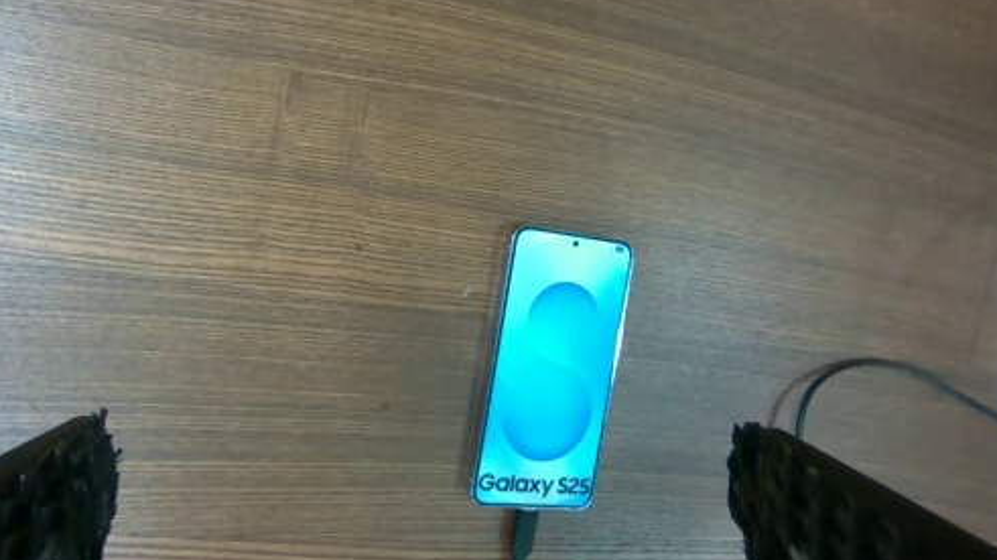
Quick question, how long is the phone at (567, 266)?
[1] 0.15 meters
[2] 0.07 meters
[3] 0.31 meters
[4] 0.64 meters
1
Work out how far the phone at (567, 266) is from the camera's viewpoint.
[1] 0.20 meters
[2] 0.34 meters
2
